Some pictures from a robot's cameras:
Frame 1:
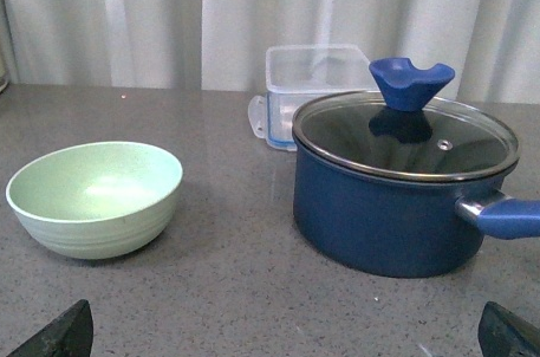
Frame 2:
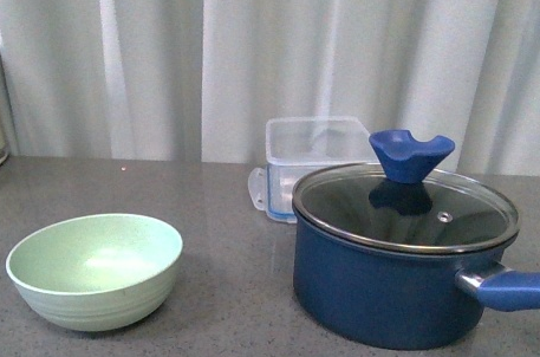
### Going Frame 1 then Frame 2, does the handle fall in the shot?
yes

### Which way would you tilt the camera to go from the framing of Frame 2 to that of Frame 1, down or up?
down

